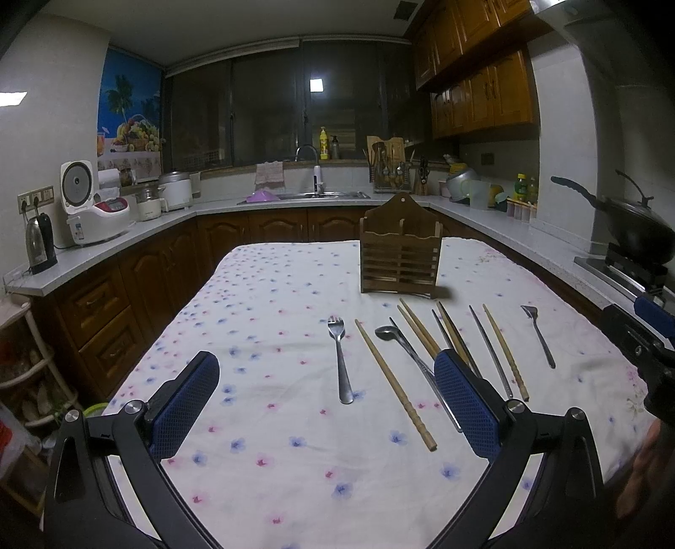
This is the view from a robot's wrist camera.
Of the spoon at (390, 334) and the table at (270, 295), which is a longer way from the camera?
The table.

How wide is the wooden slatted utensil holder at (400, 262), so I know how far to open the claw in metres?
I'd estimate 0.144 meters.

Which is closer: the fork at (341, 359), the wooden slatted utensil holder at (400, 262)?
I'd say the fork.

